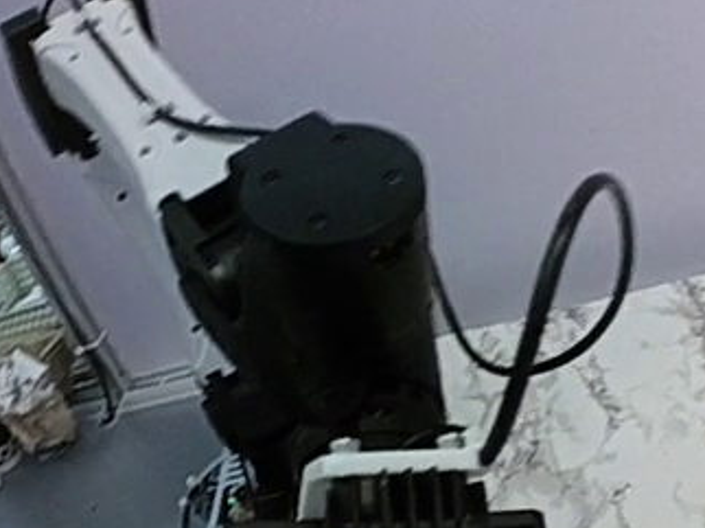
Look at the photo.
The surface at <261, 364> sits 11.1 inches from the camera.
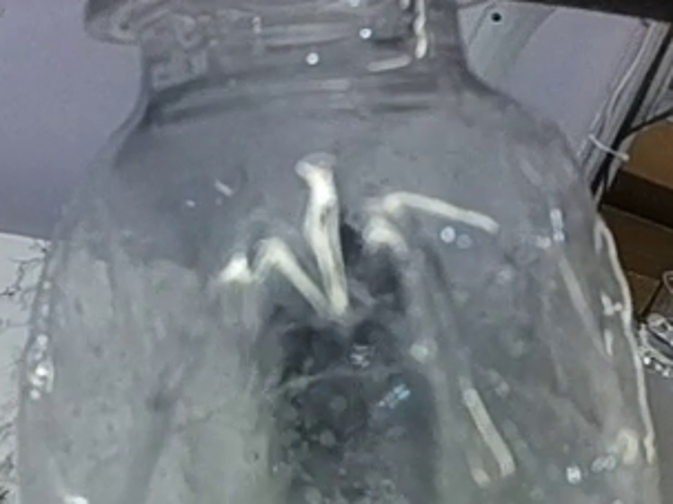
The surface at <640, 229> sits 83.3 inches from the camera.
